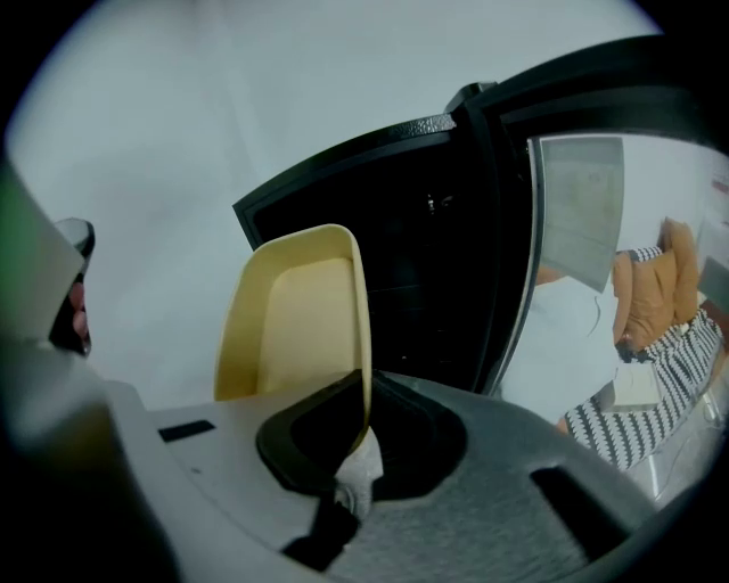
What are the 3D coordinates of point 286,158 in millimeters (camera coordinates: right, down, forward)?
(-267, -443, 472)

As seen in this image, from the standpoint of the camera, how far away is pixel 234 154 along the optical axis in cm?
45.0

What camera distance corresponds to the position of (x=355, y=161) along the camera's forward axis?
18.2 cm

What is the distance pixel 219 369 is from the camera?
13.1 centimetres

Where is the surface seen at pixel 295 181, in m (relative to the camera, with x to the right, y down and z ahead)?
(-0.097, -0.150, 0.207)

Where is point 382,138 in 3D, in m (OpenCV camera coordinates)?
(0.020, -0.174, 0.160)

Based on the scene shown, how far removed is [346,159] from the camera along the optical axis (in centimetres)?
18.3

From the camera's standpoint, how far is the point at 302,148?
1.484 feet

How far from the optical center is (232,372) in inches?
5.43

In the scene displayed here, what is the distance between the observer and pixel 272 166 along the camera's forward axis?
486 millimetres

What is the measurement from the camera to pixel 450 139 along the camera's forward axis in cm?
14.1

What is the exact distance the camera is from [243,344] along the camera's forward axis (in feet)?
0.49
